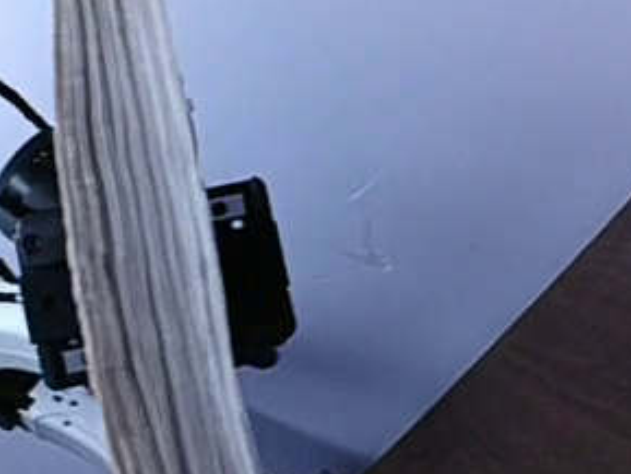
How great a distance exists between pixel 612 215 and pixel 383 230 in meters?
0.296

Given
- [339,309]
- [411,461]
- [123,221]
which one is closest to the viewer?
[123,221]

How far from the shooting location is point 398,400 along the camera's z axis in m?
0.826

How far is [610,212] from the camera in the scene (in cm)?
85.7

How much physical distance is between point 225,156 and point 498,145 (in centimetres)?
30.6

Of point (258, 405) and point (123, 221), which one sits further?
point (258, 405)

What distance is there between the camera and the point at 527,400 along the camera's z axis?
2.167 ft

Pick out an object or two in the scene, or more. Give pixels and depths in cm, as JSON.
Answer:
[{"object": "book", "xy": [169, 424], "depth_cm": 11.9}]

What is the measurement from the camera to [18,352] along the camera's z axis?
487 mm

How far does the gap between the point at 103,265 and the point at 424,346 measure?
2.393 feet

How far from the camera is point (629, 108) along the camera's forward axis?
850mm

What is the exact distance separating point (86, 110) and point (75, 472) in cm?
72.0

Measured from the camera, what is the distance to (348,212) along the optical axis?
78.8 cm

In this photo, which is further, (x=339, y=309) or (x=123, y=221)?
(x=339, y=309)

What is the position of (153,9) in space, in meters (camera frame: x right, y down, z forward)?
(-0.032, -0.044, 0.140)

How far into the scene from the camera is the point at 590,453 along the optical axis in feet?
1.784

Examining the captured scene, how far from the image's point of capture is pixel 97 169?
12.7cm

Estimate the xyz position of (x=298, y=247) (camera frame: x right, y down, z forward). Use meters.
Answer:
(-0.018, 0.011, 0.780)
